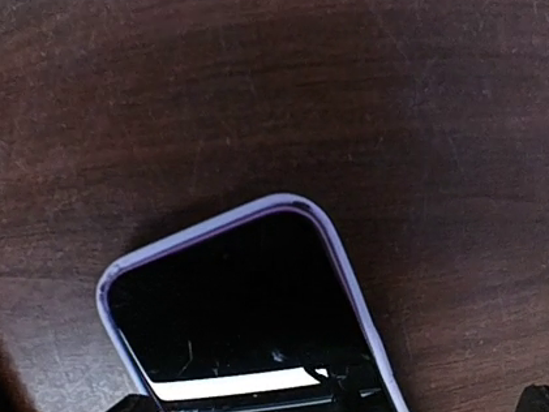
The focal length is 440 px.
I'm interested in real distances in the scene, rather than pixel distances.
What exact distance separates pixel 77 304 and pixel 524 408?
0.139m

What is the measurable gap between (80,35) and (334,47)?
0.276 feet

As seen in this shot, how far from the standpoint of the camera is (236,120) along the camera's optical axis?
13.2 centimetres

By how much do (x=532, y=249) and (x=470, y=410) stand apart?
63mm

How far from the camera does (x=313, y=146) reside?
0.132 m

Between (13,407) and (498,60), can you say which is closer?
(498,60)

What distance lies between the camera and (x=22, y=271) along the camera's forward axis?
0.462ft

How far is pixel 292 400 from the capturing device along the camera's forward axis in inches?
5.21

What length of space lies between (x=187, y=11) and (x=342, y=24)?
49 mm

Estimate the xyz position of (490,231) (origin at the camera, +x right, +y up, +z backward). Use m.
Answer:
(0.070, -0.009, -0.132)

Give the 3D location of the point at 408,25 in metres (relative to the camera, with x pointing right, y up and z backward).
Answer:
(0.041, 0.057, -0.126)

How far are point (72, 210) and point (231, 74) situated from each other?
68 millimetres

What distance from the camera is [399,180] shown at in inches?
5.18

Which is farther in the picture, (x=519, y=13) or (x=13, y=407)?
(x=13, y=407)

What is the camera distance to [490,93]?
127 mm

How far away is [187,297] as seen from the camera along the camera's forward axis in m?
0.129

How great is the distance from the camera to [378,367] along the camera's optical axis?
0.428 feet

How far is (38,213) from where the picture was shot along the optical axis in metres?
0.138

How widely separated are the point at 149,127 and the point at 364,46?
0.071 m

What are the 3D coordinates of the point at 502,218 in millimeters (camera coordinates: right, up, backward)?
(74, -5, -131)
